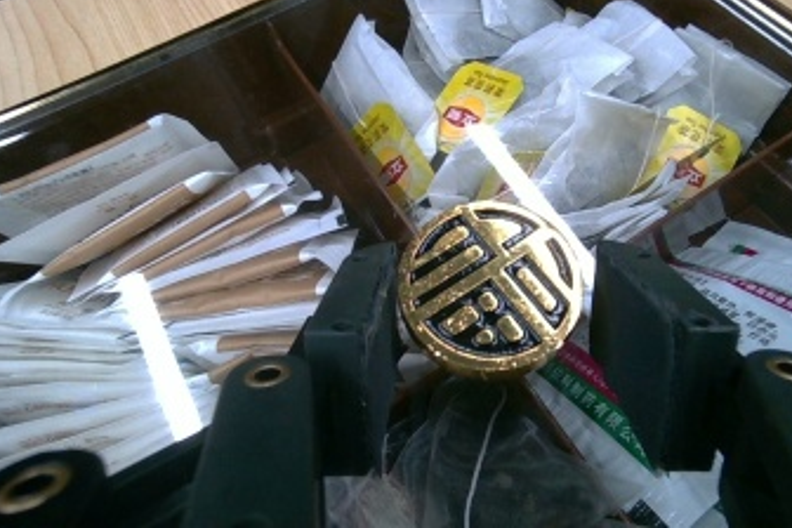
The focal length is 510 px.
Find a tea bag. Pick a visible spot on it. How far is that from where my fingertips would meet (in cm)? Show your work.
Where the fingertips would meet: at (492, 274), depth ~ 11.2 cm
Tea bag: at (597, 156), depth ~ 14.6 cm
Forward = object depth - fingertip depth = 14.6 - 11.2 = 3.4 cm
Right of the fingertips ~ 3.3 cm
Down from the fingertips ~ -3.2 cm
Total distance = sqrt(forward**2 + right**2 + down**2) = sqrt(3.4**2 + 3.3**2 + (-3.2)**2) = 5.7 cm
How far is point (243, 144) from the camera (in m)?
0.184
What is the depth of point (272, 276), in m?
0.137
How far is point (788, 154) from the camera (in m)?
0.155
